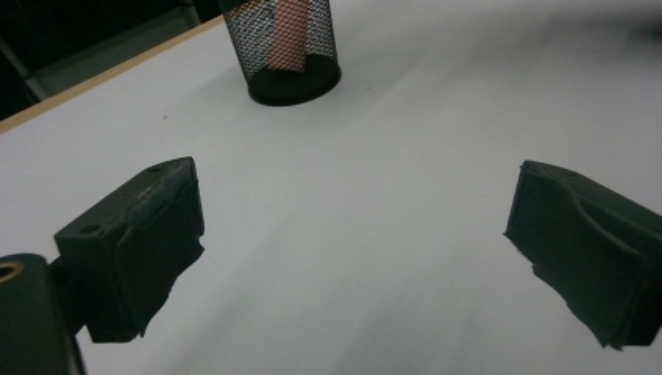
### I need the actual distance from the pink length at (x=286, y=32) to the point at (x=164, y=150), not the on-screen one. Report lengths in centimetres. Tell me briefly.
Best guess: 12.7 cm.

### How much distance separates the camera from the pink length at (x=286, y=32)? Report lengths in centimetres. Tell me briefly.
I'd estimate 24.7 cm.

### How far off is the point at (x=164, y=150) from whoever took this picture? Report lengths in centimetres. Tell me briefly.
Close to 25.5 cm.

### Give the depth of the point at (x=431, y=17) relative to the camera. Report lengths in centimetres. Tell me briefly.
It's 36.4 cm away.

